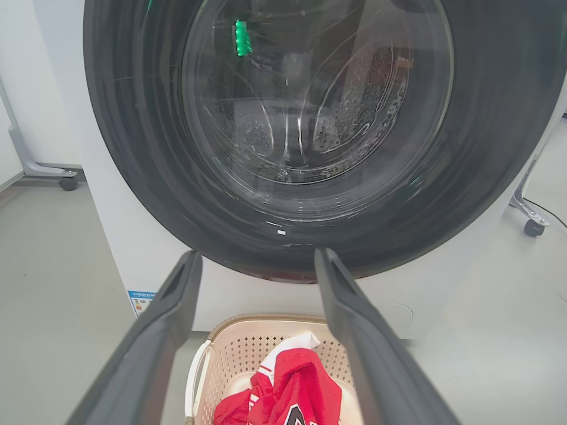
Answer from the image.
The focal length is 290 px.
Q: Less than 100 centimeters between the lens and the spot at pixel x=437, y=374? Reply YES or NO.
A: YES
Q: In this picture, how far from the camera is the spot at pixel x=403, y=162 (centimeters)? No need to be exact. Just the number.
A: 38
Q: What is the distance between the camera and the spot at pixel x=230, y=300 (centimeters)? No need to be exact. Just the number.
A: 46
